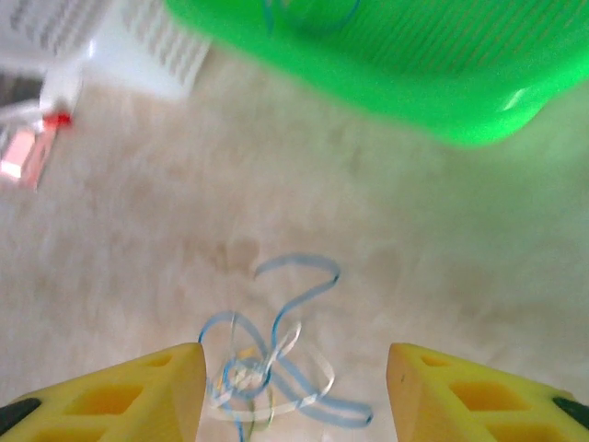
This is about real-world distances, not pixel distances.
Measured point to point, the spot at pixel column 564, row 200 and the spot at pixel column 140, row 177 are 12.9 in apart.
The distance between the lens and the spot at pixel column 463, row 220 is 7.5 in.
The image puts the spot at pixel column 564, row 200 at a depth of 6.7 in.
Between the spot at pixel column 252, row 296 and the spot at pixel column 483, row 203, the more distant from the lens is the spot at pixel column 252, row 296.
The spot at pixel column 176, row 379 lies at roughly 2.8 in from the camera.
The spot at pixel column 140, row 177 sits 13.5 in from the camera.
The segment joining the spot at pixel column 463, row 220 and the spot at pixel column 176, row 379 has a length of 6.6 in.
